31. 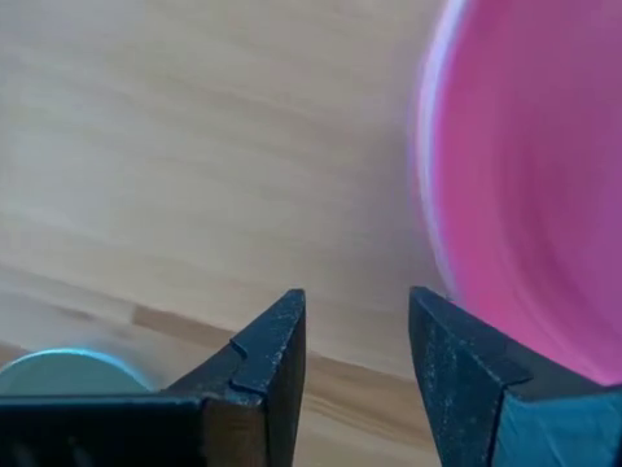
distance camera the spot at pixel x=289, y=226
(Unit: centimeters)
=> 16.8 cm
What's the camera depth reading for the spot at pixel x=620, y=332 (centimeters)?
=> 15.6 cm
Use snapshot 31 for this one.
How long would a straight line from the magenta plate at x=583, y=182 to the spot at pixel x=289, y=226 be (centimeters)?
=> 11.2 cm
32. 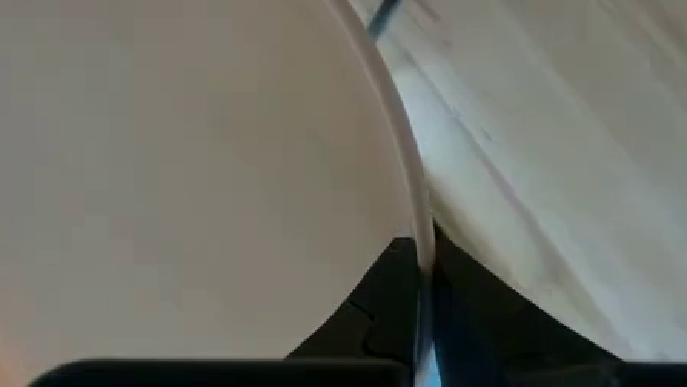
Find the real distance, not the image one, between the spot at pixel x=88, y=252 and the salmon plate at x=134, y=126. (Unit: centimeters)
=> 4.7 cm
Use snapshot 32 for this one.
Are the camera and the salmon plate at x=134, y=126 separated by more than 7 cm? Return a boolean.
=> true
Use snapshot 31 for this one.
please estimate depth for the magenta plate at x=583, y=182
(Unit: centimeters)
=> 15.3 cm
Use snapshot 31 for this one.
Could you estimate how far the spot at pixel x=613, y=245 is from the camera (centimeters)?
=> 15.5 cm
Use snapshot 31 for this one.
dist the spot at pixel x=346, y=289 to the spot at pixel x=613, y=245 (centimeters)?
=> 10.2 cm
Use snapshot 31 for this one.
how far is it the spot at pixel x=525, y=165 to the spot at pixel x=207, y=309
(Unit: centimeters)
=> 13.4 cm
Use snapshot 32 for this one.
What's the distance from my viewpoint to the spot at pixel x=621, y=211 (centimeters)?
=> 30.4 cm
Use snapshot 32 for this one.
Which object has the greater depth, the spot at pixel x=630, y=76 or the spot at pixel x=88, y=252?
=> the spot at pixel x=630, y=76
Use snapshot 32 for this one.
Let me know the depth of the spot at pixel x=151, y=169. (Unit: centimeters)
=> 14.7 cm
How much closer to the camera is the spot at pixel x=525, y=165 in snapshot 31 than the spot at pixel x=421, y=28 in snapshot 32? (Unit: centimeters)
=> 21.8 cm
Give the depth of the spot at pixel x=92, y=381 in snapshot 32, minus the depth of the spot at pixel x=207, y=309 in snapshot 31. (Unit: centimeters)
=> -13.7 cm
